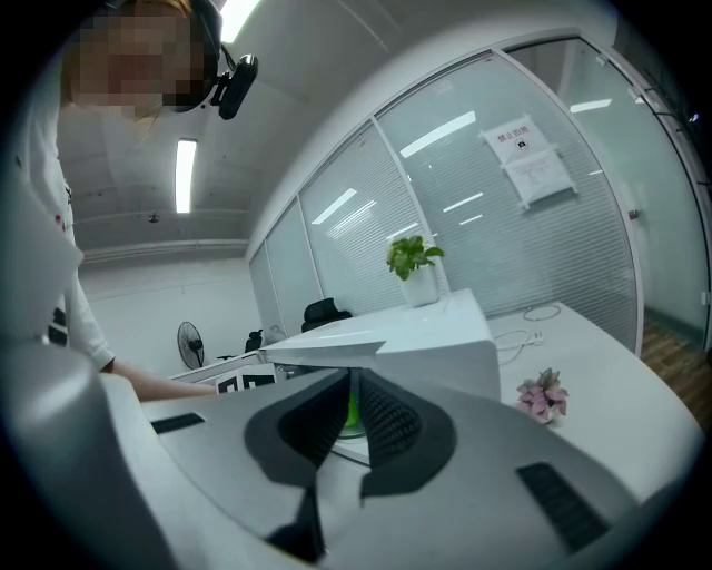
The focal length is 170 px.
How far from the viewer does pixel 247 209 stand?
2.801m

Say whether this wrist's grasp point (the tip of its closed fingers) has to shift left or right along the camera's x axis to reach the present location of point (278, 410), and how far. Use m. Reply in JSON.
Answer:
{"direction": "left", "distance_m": 0.024}

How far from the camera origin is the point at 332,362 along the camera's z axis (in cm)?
22.4

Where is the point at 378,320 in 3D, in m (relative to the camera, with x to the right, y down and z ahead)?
(0.039, 0.067, 0.318)

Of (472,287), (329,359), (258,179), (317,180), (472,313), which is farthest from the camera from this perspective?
(258,179)

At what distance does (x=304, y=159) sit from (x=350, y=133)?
27.68 inches

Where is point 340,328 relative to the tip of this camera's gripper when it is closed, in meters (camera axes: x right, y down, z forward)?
(-0.030, 0.040, 0.241)

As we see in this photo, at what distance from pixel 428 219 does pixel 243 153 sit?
2.887 metres

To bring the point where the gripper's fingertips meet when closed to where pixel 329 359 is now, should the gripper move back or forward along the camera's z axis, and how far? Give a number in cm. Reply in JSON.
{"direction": "forward", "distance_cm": 11.9}

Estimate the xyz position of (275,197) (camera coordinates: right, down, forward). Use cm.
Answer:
(-116.0, -122.5, 204.5)

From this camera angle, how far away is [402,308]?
364 millimetres

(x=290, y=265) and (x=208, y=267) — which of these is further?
(x=208, y=267)

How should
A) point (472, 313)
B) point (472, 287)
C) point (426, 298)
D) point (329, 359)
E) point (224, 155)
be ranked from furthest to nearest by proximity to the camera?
point (224, 155) > point (472, 287) > point (426, 298) > point (329, 359) > point (472, 313)

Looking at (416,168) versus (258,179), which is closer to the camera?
(416,168)

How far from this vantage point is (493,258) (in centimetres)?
73.0

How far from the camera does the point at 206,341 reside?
2.295 meters

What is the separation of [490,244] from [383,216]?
0.689 meters

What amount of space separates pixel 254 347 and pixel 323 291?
2038 millimetres

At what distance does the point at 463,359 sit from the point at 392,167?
1261mm

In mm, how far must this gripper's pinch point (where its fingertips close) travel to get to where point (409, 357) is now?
52

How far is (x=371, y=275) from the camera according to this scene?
1229 millimetres

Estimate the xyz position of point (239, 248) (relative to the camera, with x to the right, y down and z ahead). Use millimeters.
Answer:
(-2476, -760, 3032)

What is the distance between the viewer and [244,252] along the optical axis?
3.089m

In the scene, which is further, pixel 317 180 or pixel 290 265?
pixel 290 265

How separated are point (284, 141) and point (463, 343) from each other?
9.510ft

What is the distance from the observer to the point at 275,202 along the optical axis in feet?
6.732

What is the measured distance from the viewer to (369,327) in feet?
0.861
